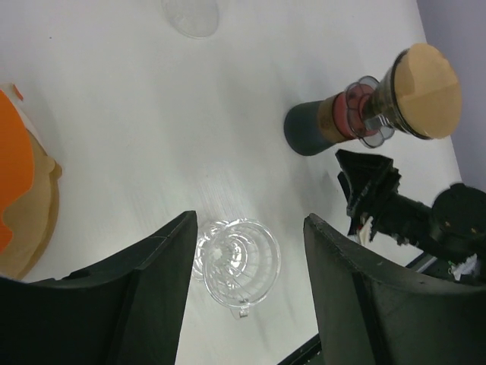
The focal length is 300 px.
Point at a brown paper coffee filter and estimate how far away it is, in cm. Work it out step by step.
Location: (427, 87)
Endpoints: (416, 44), (440, 138)
Size in the image = sqrt((440 - 416)^2 + (138 - 44)^2) = 97 px
True size ≈ 10.5 cm
Distance = focal length * true size / size in the image = 300 * 10.5 / 97 = 32.5 cm
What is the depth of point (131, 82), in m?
0.386
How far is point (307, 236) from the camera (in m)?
0.139
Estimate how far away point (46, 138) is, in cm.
33.8
